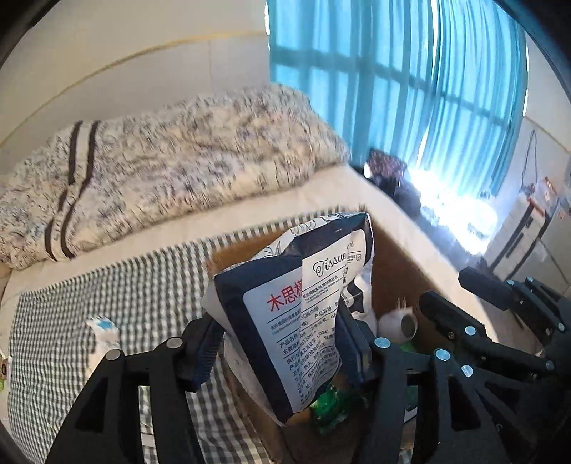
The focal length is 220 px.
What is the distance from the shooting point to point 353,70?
111.8 centimetres

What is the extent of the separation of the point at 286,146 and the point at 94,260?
25.04 inches

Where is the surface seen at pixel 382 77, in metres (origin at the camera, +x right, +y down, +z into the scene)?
(0.834, -1.318, 1.206)

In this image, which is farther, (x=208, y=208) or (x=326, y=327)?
(x=208, y=208)

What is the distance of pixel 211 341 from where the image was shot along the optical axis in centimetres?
8.4

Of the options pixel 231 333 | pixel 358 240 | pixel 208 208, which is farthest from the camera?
pixel 208 208

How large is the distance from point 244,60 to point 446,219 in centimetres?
176.8

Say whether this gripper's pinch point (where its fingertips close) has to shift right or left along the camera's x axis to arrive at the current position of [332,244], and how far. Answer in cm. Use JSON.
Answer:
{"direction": "right", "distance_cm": 2.8}

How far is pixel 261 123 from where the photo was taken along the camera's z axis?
2.153 feet

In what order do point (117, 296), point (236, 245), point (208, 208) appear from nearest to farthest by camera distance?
point (236, 245) < point (117, 296) < point (208, 208)

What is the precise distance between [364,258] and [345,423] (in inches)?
9.45

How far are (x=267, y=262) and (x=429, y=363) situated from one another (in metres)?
0.080

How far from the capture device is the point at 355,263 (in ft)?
0.416

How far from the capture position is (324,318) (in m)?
0.103

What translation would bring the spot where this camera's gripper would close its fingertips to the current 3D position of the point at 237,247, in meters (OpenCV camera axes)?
(-0.046, -0.031, 0.129)

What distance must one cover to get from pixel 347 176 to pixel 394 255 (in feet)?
1.528

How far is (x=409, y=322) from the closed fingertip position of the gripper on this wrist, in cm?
20.4

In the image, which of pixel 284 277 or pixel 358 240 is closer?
pixel 284 277

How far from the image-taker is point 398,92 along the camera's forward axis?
1.309 m

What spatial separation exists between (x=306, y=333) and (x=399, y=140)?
86.61 inches

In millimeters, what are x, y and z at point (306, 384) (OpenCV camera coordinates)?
(16, 76, 102)

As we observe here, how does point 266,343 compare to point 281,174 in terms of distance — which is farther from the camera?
point 281,174

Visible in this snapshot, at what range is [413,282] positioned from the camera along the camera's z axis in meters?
0.232

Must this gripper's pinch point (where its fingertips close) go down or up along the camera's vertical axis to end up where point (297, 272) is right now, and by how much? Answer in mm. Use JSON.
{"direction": "up", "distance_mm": 23}

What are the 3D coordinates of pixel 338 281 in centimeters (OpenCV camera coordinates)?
(3.1, 1.9, 10.9)

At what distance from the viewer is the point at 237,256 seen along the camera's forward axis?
0.265 metres

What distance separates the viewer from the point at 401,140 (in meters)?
1.672
